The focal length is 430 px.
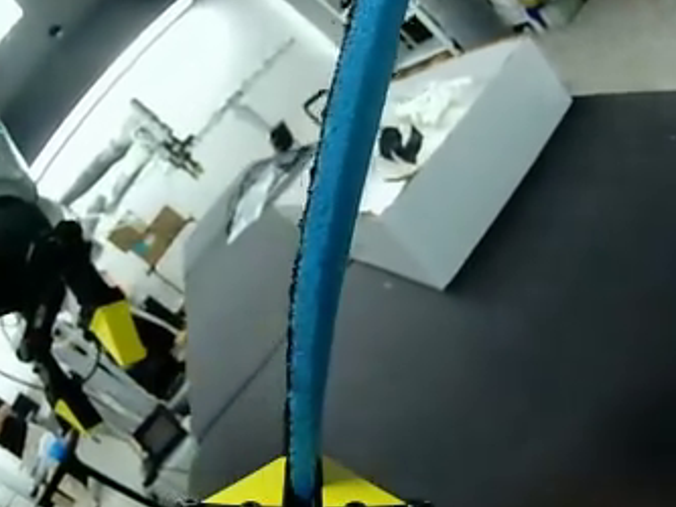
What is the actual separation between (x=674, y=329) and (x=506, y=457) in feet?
0.437

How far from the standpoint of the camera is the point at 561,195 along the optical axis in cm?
35.5

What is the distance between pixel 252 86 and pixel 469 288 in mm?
4659

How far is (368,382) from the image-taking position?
0.387m

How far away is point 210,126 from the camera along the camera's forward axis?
3966 millimetres

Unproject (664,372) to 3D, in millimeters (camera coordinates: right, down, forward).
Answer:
(188, 59, 186)

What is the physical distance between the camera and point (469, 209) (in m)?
0.394

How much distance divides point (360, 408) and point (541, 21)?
3491 millimetres

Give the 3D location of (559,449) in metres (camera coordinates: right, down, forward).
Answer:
(0.132, 0.109, 0.208)

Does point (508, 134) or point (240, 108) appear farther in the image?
point (240, 108)

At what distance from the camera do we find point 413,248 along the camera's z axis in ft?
1.238

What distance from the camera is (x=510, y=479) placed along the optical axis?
0.218 metres

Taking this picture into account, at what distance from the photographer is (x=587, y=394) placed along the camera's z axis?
219 mm

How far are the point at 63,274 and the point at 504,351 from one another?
12.49 inches

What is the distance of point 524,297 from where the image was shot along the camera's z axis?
1.033 feet

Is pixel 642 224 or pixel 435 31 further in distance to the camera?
pixel 435 31

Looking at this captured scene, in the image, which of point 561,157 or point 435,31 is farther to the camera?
point 435,31
